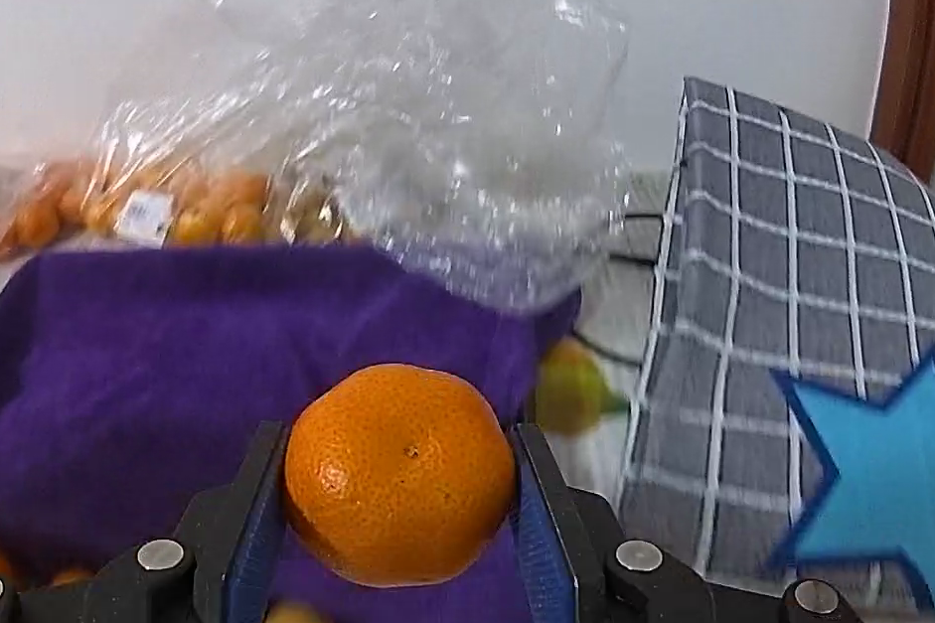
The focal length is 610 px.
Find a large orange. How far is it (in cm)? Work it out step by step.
Position in the image: (400, 465)
Opposite edges: (284, 475), (514, 475)
Span in the image = 514 - 284 = 230 px
Real span ≈ 4.0 cm
Distance from the camera = focal length · real span / span in the image = 610 · 4.0 / 230 = 10.6 cm
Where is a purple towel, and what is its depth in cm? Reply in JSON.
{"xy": [114, 385], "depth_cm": 32.2}
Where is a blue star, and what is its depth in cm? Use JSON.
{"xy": [897, 483], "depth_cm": 19.9}
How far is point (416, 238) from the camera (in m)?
0.349
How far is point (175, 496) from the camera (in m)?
0.261
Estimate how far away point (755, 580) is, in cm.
18.6
